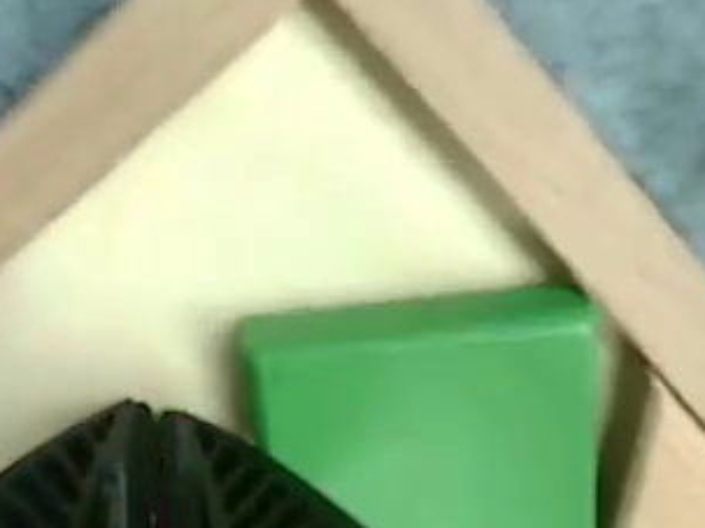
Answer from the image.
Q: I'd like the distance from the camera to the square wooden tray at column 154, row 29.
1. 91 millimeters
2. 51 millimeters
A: 1. 91 millimeters
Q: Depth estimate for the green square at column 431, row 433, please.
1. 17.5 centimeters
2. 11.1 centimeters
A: 2. 11.1 centimeters
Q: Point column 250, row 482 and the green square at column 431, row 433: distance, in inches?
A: 0.8 inches
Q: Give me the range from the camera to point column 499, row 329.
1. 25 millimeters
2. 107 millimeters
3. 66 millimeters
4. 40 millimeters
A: 2. 107 millimeters
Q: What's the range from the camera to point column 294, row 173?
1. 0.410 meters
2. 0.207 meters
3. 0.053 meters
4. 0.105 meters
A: 4. 0.105 meters
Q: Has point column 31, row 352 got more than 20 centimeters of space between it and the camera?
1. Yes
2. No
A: 2. No
